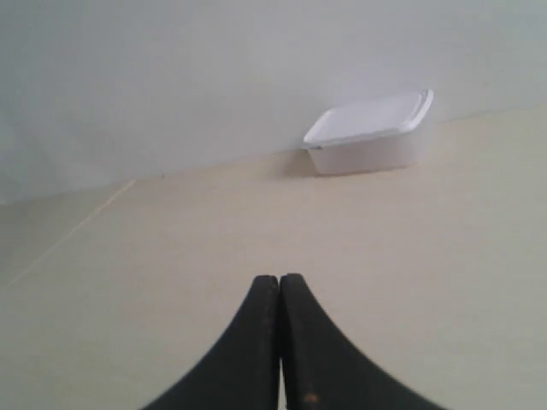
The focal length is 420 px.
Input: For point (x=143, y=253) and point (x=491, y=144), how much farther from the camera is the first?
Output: about 141 mm
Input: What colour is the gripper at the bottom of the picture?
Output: The gripper is black.
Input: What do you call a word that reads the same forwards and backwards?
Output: A palindrome
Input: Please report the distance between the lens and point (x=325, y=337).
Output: about 83 mm
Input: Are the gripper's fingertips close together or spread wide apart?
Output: Close together
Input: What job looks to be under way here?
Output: Unclear, perhaps approaching a plastic container
